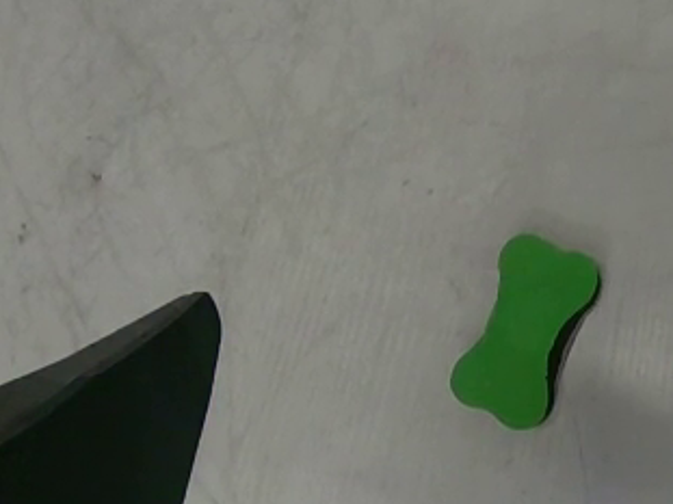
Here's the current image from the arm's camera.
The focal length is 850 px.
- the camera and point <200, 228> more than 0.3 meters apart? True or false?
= true
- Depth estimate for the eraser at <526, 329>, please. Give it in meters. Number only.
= 0.317
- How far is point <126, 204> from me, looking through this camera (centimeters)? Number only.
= 43.2
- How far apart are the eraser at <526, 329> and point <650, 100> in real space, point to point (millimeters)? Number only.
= 107
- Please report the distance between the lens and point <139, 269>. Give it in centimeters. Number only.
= 42.3
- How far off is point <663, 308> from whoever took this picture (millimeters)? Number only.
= 312
